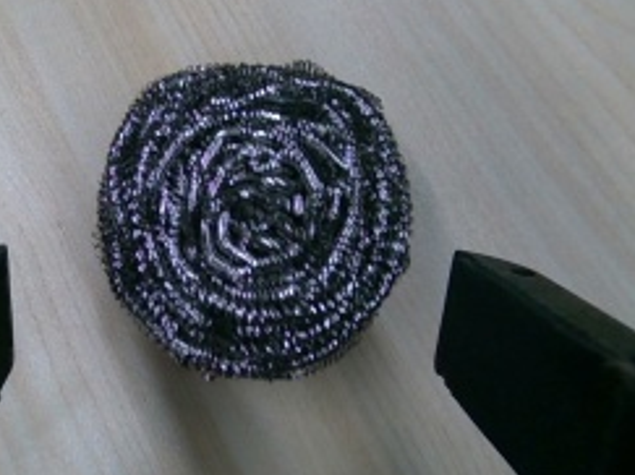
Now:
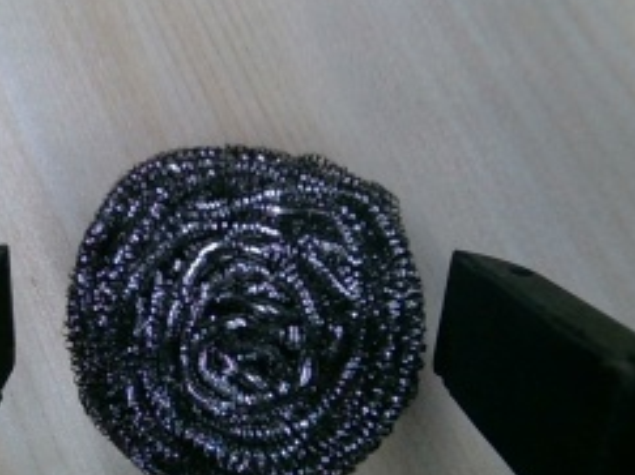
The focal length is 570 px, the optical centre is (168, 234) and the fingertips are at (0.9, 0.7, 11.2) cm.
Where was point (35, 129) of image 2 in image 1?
[59, 90]
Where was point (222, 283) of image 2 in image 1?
[235, 164]
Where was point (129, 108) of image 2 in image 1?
[142, 68]
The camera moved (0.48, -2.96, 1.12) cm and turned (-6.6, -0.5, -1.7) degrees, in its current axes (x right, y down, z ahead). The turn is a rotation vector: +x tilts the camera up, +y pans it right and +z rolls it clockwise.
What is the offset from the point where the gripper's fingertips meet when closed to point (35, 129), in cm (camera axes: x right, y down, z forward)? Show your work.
In image 1: (59, 90)
Lens distortion: small
Without the rotation = (59, 90) rotated by (6.6, 0.5, 1.7) degrees = (66, 15)
Parallax in y = 15 - 129 = -114 px
Pixels from centre = 15 - 234 = -219 px
Depth = (focal length * move down - pixels from centre * move ahead) / parallax = (570 * (-2.96) - (-219) * 1.12) / (-114) = (-1687.2 - (-245.28)) / (-114) = -1441.92 / (-114) = 12.6 cm
Right of the camera = (x - centre x) * depth / focal length = (35 - 168) * 12.6 / 570 = -2.9 cm
Down from the camera = (y - centre y) * depth / focal length = (129 - 234) * 12.6 / 570 = -2.3 cm
From the fingertips = (right, down, depth) - fingertips = (-2.9, -2.3, 12.6) - (0.9, 0.7, 11.2) = (-3.8, -3.0, 1.4) cm
Between the fingers? no
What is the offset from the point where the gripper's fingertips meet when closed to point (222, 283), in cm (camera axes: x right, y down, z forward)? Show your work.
In image 1: (235, 164)
Lens distortion: small
Without the rotation = (235, 164) rotated by (6.6, 0.5, 1.7) degrees = (245, 98)
Parallax in y = 98 - 283 = -185 px
Pixels from centre = 98 - 234 = -136 px
Depth = (focal length * move down - pixels from centre * move ahead) / parallax = (570 * (-2.96) - (-136) * 1.12) / (-185) = (-1687.2 - (-152.32)) / (-185) = -1534.88 / (-185) = 8.3 cm
Right of the camera = (x - centre x) * depth / focal length = (222 - 168) * 8.3 / 570 = 0.8 cm
Down from the camera = (y - centre y) * depth / focal length = (283 - 234) * 8.3 / 570 = 0.7 cm
From the fingertips = (right, down, depth) - fingertips = (0.8, 0.7, 8.3) - (0.9, 0.7, 11.2) = (-0.1, 0.0, -2.9) cm
Between the fingers? maybe
